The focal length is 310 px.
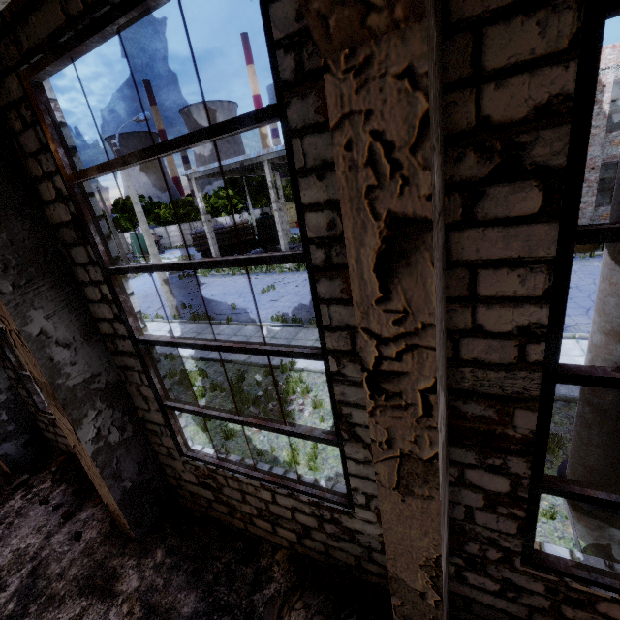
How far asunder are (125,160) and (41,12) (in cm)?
130

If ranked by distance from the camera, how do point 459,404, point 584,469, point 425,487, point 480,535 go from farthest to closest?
point 584,469, point 480,535, point 459,404, point 425,487

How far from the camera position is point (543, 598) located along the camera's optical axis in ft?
9.59

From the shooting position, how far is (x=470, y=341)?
225cm

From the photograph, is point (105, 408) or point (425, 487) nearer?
point (425, 487)

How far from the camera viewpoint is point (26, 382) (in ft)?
21.9

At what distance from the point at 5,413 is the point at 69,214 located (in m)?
6.06

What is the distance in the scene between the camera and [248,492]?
14.6 ft

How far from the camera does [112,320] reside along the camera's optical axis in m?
4.15

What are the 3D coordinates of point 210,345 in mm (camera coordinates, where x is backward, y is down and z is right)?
(-3547, 405, -1136)

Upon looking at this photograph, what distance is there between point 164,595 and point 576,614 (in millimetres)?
4899

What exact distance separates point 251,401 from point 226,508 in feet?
12.5

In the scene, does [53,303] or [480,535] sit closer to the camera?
[480,535]

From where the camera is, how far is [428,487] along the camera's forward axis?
6.29 ft

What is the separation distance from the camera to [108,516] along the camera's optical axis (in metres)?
5.54

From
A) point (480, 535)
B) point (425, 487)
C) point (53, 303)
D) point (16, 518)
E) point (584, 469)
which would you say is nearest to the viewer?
point (425, 487)

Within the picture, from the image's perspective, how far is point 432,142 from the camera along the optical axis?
1280mm

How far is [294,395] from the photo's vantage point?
29.1 ft

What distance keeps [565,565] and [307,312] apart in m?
12.4

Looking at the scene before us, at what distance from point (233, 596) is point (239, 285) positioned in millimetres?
18809

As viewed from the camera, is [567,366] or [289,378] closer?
[567,366]

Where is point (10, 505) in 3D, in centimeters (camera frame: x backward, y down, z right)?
(-624, 393, -603)

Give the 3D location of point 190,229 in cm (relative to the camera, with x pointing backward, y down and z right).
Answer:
(-5016, -1309, -1936)
